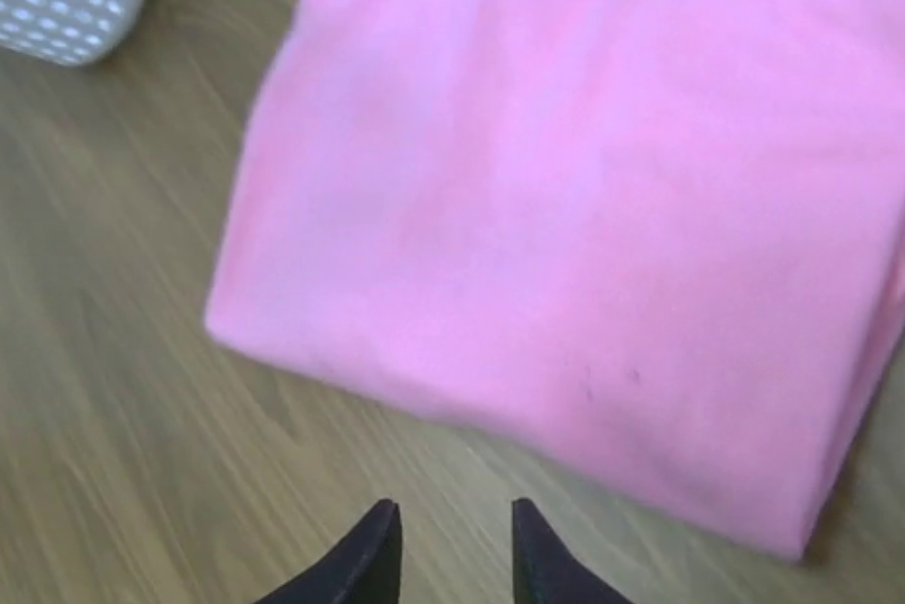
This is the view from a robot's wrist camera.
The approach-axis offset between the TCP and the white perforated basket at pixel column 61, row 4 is 32.0 cm.
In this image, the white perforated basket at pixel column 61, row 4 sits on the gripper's left.
